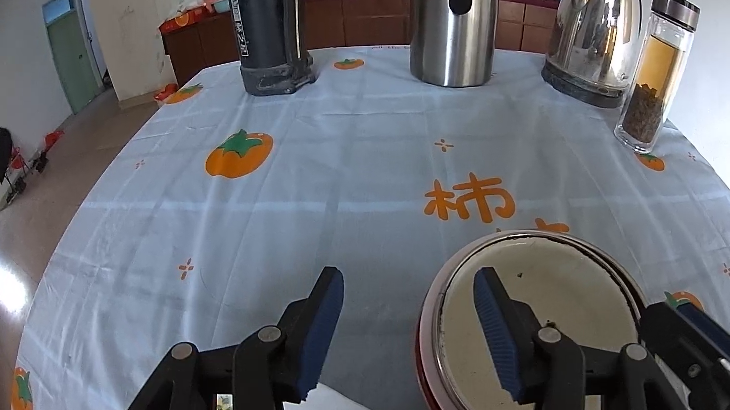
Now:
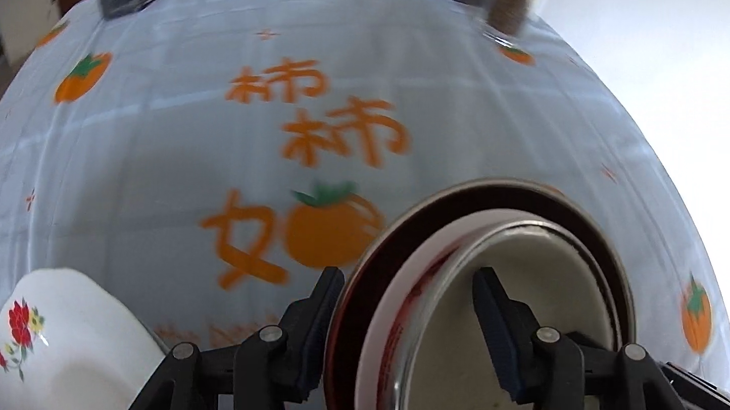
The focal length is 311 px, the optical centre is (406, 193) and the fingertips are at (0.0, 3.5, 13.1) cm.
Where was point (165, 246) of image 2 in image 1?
[374, 351]
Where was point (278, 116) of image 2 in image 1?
[479, 236]
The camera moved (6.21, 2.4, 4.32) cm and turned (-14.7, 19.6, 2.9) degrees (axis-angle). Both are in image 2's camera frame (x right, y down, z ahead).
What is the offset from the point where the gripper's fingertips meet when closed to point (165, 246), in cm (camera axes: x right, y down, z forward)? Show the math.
Match in image 1: (374, 351)
Lens distortion: too large to triangulate
Depth by eye: about 13.4 cm
Right of the camera: about -13.5 cm
Down from the camera: about 3.0 cm
From the fingertips = (right, down, depth) - fingertips = (-13.5, 3.0, 13.4) - (0.0, 3.5, 13.1) = (-13.5, -0.5, 0.3) cm
Between the fingers? no
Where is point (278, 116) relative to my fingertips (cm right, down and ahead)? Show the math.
Match in image 1: (479, 236)
Lens distortion: too large to triangulate
Depth by eye: about 19.9 cm
Right of the camera: about -9.0 cm
Down from the camera: about -5.4 cm
From the fingertips = (right, down, depth) - fingertips = (-9.0, -5.4, 19.9) - (0.0, 3.5, 13.1) = (-9.0, -8.9, 6.8) cm
Between the fingers? no
